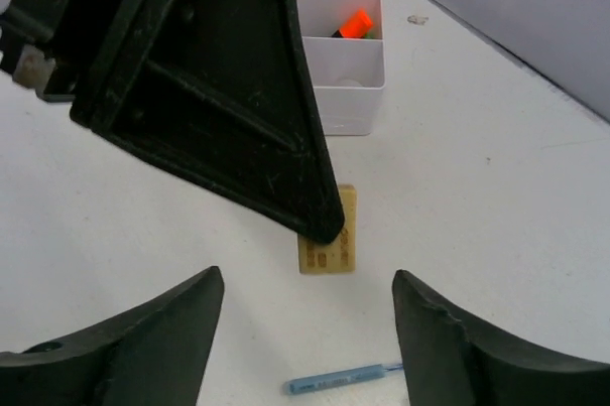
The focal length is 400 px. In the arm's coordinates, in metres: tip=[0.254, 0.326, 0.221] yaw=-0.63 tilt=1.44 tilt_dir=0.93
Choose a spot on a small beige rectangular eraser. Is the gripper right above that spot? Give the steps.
Small beige rectangular eraser: at (335, 257)
Where the gripper would land: (306, 280)
Offset right in the picture ≈ 0.011 m
Offset up in the picture ≈ 0.008 m
Picture right, in the arm's axes = (cos(yaw), sin(yaw)) = (cos(-0.63), sin(-0.63)) = (0.808, -0.589)
Picture up, in the arm's axes = (-sin(yaw), cos(yaw)) = (0.589, 0.808)
Move = offset right × picture right + offset up × picture up = 0.011 × (0.808, -0.589) + 0.008 × (0.589, 0.808) = (0.014, 0.000) m
New position = tip + move = (0.254, 0.326) + (0.014, 0.000) = (0.268, 0.326) m
Distance to move = √(0.014² + 0.000²) = 0.014 m
Lined up (within 0.02 m)? 0.014 < 0.02, so yes
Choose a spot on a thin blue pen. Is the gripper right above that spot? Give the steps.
Thin blue pen: at (344, 378)
Where the gripper would land: (306, 280)
Offset right in the picture ≈ 0.036 m
Offset up in the picture ≈ 0.005 m, ignoring height (the point only appears below the landing spot because of the viewpoint)
Picture right, in the arm's axes = (cos(yaw), sin(yaw)) = (cos(-0.63), sin(-0.63)) = (0.808, -0.589)
Picture up, in the arm's axes = (-sin(yaw), cos(yaw)) = (0.589, 0.808)
Move = offset right × picture right + offset up × picture up = 0.036 × (0.808, -0.589) + 0.005 × (0.589, 0.808) = (0.032, -0.017) m
New position = tip + move = (0.254, 0.326) + (0.032, -0.017) = (0.286, 0.309) m
Distance to move = √(0.032² + (-0.017)²) = 0.036 m
Lined up (within 0.02 m)? 0.036 ≥ 0.02, so no
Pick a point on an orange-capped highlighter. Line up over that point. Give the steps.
Orange-capped highlighter: at (357, 27)
Where the gripper would land: (306, 280)
Offset right in the picture ≈ 0.047 m
Offset up in the picture ≈ 0.341 m
Picture right, in the arm's axes = (cos(yaw), sin(yaw)) = (cos(-0.63), sin(-0.63)) = (0.808, -0.589)
Picture up, in the arm's axes = (-sin(yaw), cos(yaw)) = (0.589, 0.808)
Move = offset right × picture right + offset up × picture up = 0.047 × (0.808, -0.589) + 0.341 × (0.589, 0.808) = (0.239, 0.248) m
New position = tip + move = (0.254, 0.326) + (0.239, 0.248) = (0.493, 0.574) m
Distance to move = √(0.239² + 0.248²) = 0.344 m
Lined up before moving (within 0.02 m)? 0.344 ≥ 0.02, so no
